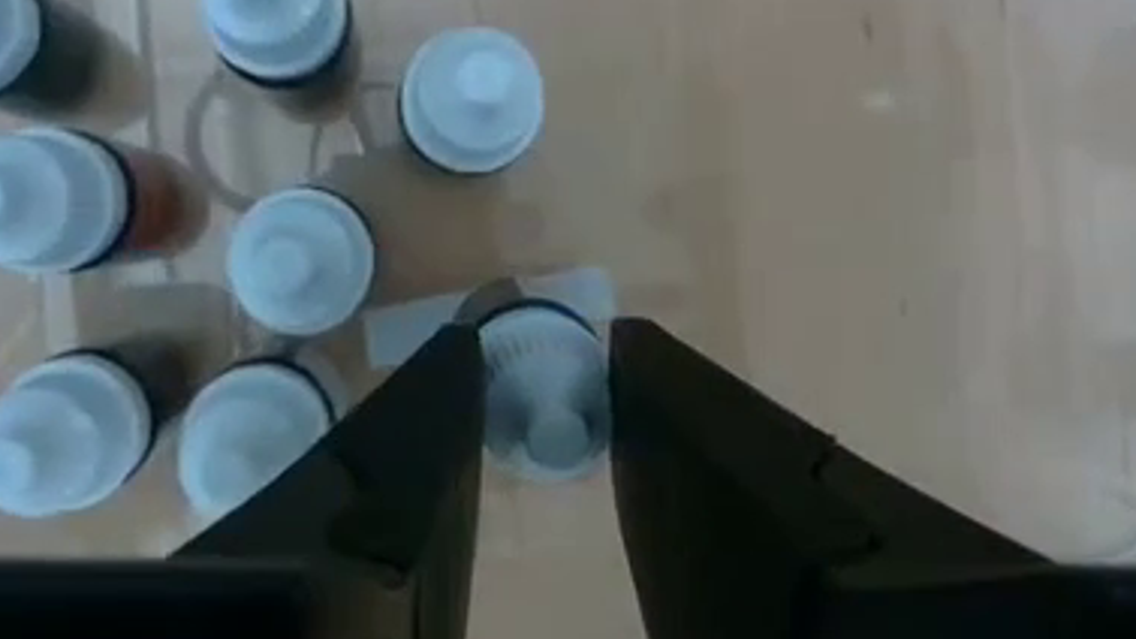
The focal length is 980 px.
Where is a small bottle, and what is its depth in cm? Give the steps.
Position in the image: (64, 435)
Endpoints: (9, 388), (114, 492)
Size in pixels = sqrt((114 - 9)^2 + (492 - 388)^2) = 148 px
Real size ≈ 1.6 cm
Distance = focal length * real size / size in pixels = 980 * 1.6 / 148 = 10.6 cm
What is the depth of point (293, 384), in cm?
11.0
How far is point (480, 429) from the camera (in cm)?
8.5
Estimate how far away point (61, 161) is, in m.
0.109
